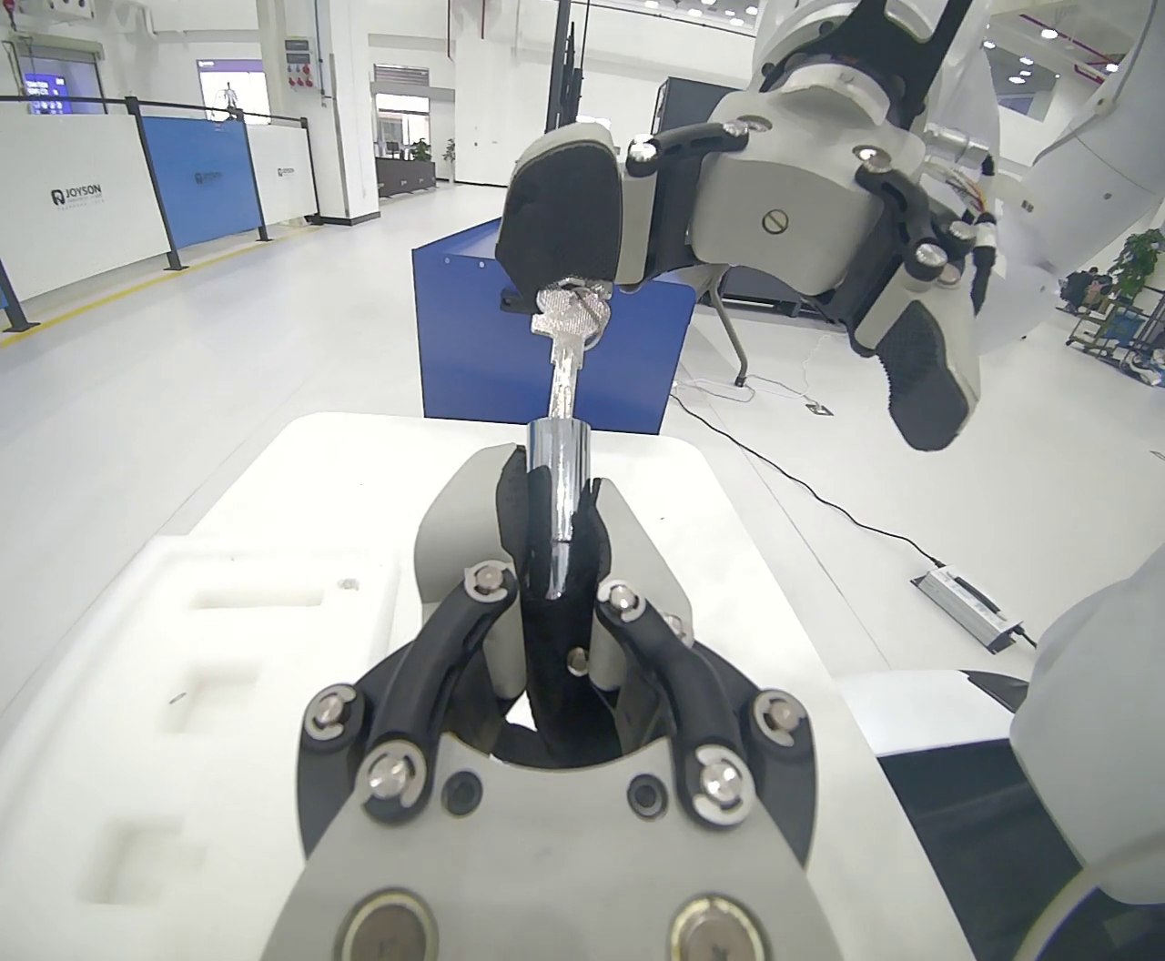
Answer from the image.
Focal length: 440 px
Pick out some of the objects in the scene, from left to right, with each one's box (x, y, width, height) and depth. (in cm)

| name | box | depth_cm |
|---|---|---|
| white foam tray | [0, 537, 399, 424] | 21.7 |
| blue barrier panel | [142, 116, 118, 132] | 333.8 |
| white barrier panel | [248, 123, 69, 101] | 425.0 |
| black cabinet | [375, 157, 61, 40] | 595.4 |
| blue barrier panel | [413, 220, 282, 213] | 67.8 |
| white power adapter | [911, 566, 116, 87] | 121.1 |

